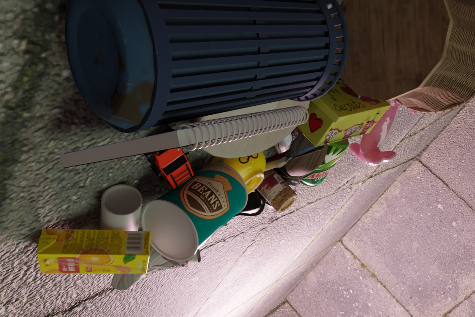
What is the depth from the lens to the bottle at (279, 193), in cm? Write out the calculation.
Edge pixels: (264, 172), (293, 202)
Physical size across the view: about 8.7 cm
Size in pixels = sqrt((293 - 264)^2 + (202 - 172)^2) = 42 px
Focal length: about 410 px
Distance = focal length * physical size / size in pixels = 410 * 8.7 / 42 = 84.9 cm
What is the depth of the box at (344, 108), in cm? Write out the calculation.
Edge pixels: (298, 127), (390, 104)
Physical size across the view: about 17.4 cm
Size in pixels = sqrt((390 - 298)^2 + (127 - 104)^2) = 95 px
Distance = focal length * physical size / size in pixels = 410 * 17.4 / 95 = 75.1 cm
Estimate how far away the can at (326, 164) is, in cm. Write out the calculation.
Edge pixels: (344, 139), (308, 186)
Physical size across the view: about 14.2 cm
Size in pixels = sqrt((344 - 308)^2 + (186 - 139)^2) = 59 px
Distance = focal length * physical size / size in pixels = 410 * 14.2 / 59 = 98.7 cm
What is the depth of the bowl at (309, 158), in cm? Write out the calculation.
Edge pixels: (308, 140), (291, 176)
Physical size across the view: about 8.1 cm
Size in pixels = sqrt((308 - 291)^2 + (176 - 140)^2) = 40 px
Distance = focal length * physical size / size in pixels = 410 * 8.1 / 40 = 83.0 cm
